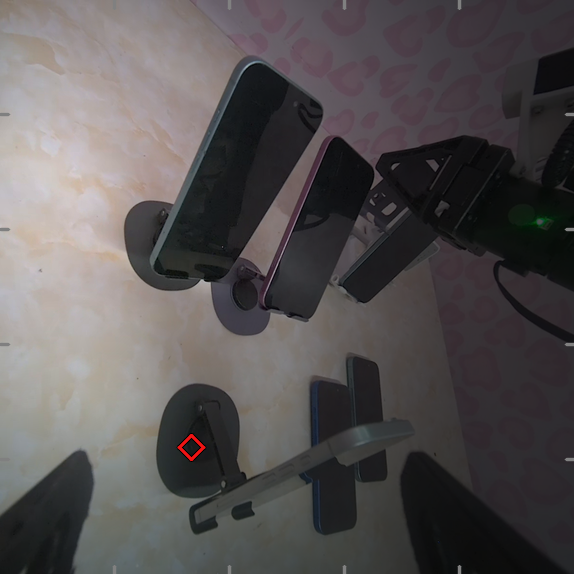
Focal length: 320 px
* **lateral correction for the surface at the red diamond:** Left by 4.2 centimetres.
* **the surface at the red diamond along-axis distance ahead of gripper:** 11.9 centimetres.
